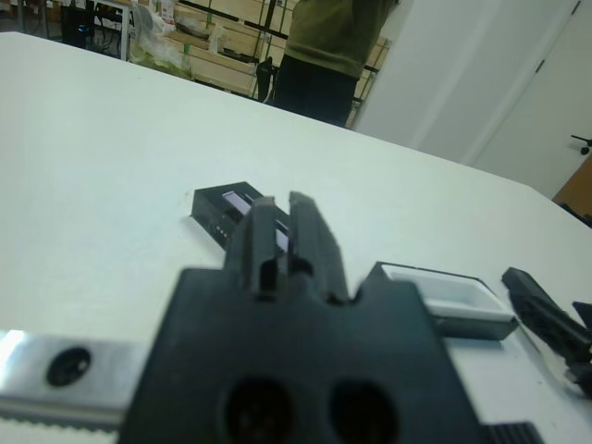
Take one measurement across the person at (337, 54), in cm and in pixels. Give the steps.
True size ~ 30.2 cm
Edge pixels: (288, 38), (364, 63)
Apparent size = sqrt((364 - 288)**2 + (63 - 38)**2) = 80 px
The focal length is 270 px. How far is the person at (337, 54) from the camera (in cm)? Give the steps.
Depth = focal length * true size / apparent size = 270 * 30.2 / 80 = 101.9 cm
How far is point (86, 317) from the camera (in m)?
0.14
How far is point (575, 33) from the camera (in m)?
1.84
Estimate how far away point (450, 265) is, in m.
0.29
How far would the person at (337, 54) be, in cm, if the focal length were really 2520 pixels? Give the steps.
Depth = focal length * true size / apparent size = 2520 * 30.2 / 80 = 951.3 cm
